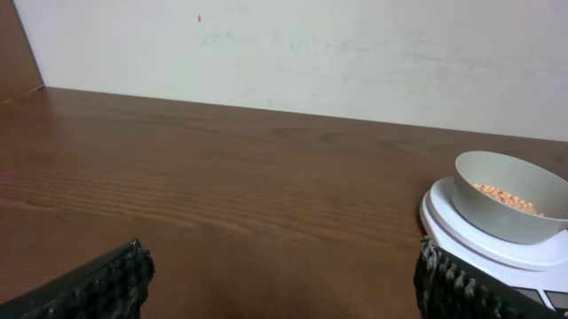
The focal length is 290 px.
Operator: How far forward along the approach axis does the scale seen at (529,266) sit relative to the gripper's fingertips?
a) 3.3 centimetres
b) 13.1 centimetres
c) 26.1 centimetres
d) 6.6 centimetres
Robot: b
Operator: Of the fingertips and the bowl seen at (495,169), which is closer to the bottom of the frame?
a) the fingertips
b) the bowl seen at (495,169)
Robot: a
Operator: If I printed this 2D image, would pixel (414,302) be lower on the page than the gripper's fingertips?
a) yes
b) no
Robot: a
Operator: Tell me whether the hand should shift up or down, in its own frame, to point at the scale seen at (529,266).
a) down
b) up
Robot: a
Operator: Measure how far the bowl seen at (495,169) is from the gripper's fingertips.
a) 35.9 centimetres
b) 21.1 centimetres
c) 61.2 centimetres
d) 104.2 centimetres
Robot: a
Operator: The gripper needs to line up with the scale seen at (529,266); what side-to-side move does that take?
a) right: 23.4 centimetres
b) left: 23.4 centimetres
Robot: a
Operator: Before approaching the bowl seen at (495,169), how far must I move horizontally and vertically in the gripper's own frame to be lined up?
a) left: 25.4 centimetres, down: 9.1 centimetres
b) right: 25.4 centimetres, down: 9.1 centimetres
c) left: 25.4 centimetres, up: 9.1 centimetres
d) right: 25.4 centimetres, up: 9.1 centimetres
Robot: b
